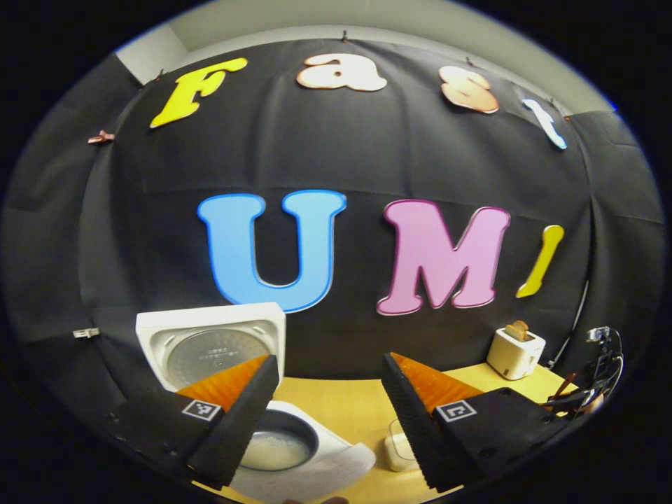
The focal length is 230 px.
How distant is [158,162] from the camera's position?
425mm

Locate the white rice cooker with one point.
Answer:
[318, 470]

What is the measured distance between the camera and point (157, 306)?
48.9 cm

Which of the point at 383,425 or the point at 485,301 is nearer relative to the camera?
the point at 383,425

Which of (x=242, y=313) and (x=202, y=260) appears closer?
(x=242, y=313)

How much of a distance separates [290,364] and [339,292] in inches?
12.53

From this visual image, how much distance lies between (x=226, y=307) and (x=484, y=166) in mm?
684

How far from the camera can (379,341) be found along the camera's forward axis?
0.565m

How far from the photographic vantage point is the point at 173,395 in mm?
58

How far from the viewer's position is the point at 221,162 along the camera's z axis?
445 mm

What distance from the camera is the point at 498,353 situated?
1.877 ft

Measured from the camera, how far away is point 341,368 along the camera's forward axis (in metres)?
0.598

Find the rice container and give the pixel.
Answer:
[399,451]

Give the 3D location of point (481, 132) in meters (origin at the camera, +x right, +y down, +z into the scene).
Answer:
(0.417, -0.390, 0.451)

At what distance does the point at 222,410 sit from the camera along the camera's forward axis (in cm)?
6.0

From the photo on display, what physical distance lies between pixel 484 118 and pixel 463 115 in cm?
8.7

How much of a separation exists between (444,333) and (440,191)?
44.9 centimetres

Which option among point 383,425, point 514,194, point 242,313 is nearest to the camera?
point 242,313

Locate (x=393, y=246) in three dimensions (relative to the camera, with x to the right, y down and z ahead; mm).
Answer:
(131, -14, 497)
